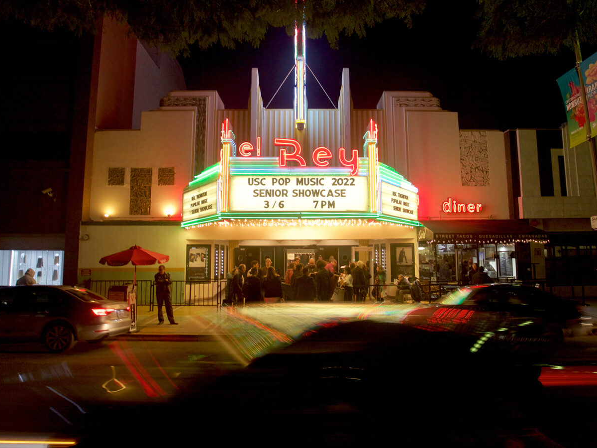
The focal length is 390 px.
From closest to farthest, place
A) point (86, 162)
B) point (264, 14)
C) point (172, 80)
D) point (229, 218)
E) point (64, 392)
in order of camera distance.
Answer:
point (64, 392) < point (264, 14) < point (229, 218) < point (86, 162) < point (172, 80)

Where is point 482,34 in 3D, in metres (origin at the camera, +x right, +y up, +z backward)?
(3.60, 3.70, -7.73)

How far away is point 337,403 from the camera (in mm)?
3428

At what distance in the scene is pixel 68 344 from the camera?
342 inches

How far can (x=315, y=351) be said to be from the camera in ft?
12.0

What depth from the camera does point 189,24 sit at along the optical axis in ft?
24.5

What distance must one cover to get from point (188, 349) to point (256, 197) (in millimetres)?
5542

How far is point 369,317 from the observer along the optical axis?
15.0 ft

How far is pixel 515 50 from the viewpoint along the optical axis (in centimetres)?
787

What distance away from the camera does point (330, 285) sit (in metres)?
13.2

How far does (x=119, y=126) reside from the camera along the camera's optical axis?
17.7m

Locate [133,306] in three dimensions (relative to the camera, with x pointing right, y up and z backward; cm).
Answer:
(-463, -233, -1103)

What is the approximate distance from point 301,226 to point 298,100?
17.0ft

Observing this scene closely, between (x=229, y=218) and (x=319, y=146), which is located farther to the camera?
(x=319, y=146)

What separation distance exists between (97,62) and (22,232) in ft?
24.9

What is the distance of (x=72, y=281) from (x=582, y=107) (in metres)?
18.1

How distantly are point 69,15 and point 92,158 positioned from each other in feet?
34.6

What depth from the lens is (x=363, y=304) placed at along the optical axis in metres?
10.6

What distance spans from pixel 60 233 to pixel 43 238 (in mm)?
942

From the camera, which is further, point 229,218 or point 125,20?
point 229,218

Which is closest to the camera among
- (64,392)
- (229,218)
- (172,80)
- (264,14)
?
(64,392)

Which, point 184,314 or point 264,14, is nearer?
point 264,14

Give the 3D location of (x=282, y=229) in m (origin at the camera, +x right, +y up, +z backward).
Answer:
(-0.71, -0.23, -17.17)
